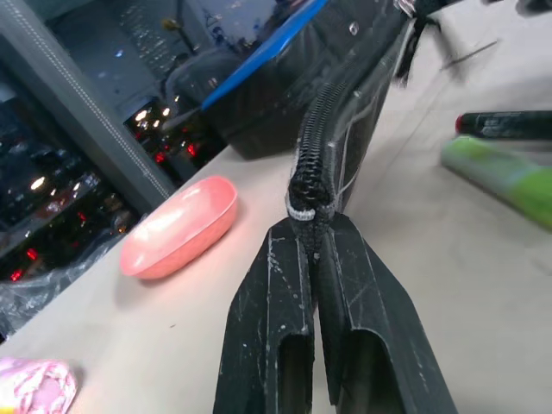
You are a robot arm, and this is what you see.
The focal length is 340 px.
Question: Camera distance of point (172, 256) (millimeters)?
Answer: 327 millimeters

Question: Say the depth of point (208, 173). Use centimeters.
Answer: 58.0 centimeters

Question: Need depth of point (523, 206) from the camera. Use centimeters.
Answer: 18.4 centimeters

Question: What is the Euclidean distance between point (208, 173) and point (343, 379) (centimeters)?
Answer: 54.0 centimeters

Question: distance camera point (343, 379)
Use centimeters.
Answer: 6.4 centimeters

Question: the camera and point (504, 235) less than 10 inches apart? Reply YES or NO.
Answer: YES

